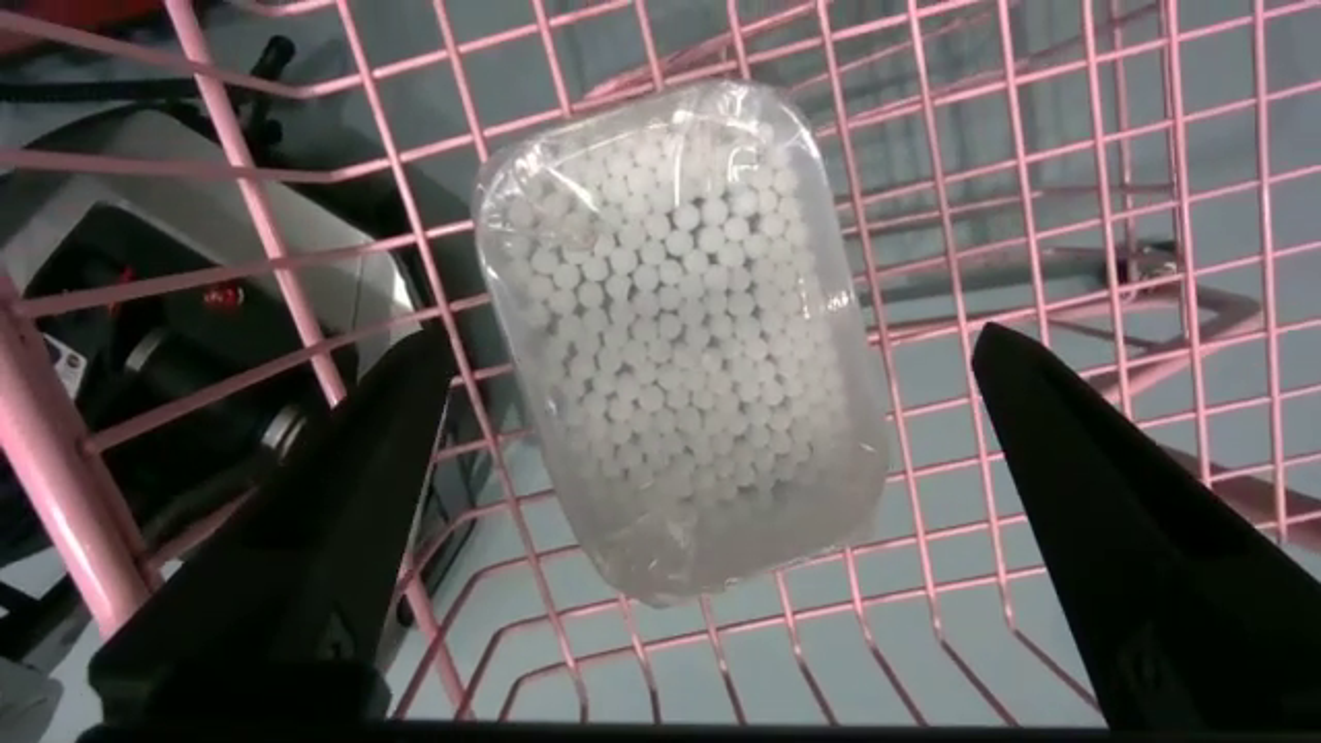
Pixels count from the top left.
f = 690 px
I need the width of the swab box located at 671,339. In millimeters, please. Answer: 63 mm.
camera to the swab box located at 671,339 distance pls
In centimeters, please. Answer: 12.3 cm.
